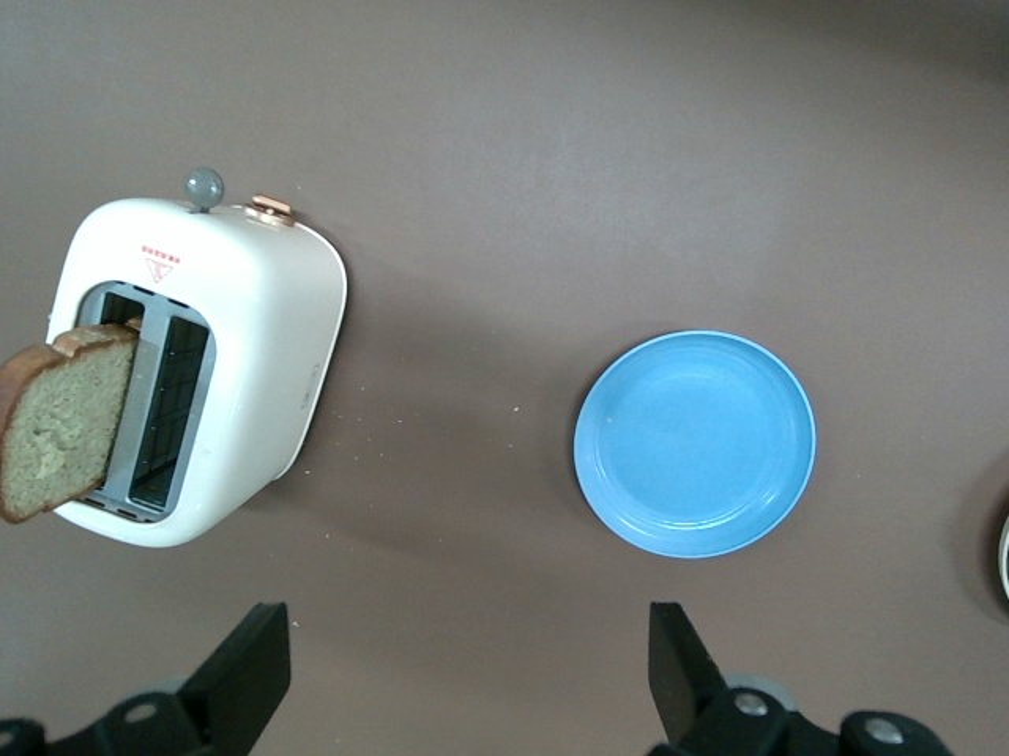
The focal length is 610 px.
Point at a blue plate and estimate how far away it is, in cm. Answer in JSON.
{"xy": [696, 432], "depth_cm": 52.7}
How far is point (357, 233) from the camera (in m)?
0.512
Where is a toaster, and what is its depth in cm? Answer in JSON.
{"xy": [232, 292], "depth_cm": 36.2}
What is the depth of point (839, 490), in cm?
53.8
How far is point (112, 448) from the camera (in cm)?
39.1
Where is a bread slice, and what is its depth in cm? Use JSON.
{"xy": [60, 389], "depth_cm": 32.9}
